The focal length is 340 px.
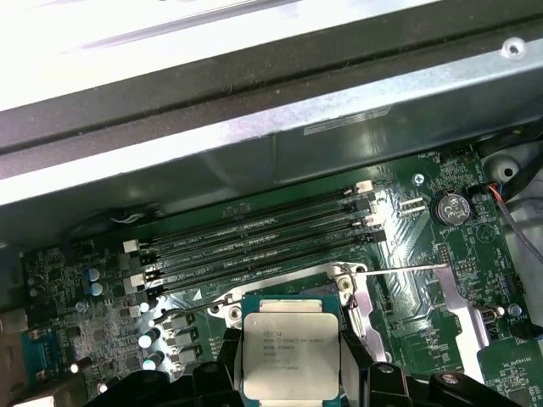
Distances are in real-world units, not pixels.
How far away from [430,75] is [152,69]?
0.753 ft

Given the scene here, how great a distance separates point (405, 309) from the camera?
8.23 inches

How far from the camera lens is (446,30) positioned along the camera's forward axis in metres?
0.07

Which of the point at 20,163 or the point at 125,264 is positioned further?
the point at 125,264

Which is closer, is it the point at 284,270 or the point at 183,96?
the point at 183,96

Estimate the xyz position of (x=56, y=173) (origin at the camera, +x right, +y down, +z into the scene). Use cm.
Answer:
(-4.3, -0.7, 6.7)

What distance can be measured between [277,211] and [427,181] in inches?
3.91

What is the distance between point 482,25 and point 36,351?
261 millimetres

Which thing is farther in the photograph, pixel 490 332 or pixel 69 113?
pixel 490 332

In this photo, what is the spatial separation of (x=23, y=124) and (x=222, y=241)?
152mm

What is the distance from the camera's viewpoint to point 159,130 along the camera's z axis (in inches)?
2.65

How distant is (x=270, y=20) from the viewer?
250mm

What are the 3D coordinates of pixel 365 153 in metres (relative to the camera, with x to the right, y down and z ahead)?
(0.051, -0.030, 0.184)

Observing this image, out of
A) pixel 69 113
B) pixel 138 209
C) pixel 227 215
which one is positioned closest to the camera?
pixel 69 113

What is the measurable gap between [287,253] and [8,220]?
141mm

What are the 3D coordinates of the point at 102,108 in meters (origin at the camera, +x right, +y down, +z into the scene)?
(-0.034, -0.020, 0.066)

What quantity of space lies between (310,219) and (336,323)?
0.08m

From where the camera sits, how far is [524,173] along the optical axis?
0.23m

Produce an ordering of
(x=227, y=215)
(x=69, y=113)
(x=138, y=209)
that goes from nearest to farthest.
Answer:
(x=69, y=113) → (x=138, y=209) → (x=227, y=215)

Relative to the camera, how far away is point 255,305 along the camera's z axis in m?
0.15

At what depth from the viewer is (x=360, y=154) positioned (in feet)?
0.61

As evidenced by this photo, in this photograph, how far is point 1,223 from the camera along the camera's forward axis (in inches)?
5.23

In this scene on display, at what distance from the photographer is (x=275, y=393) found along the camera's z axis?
0.470 ft
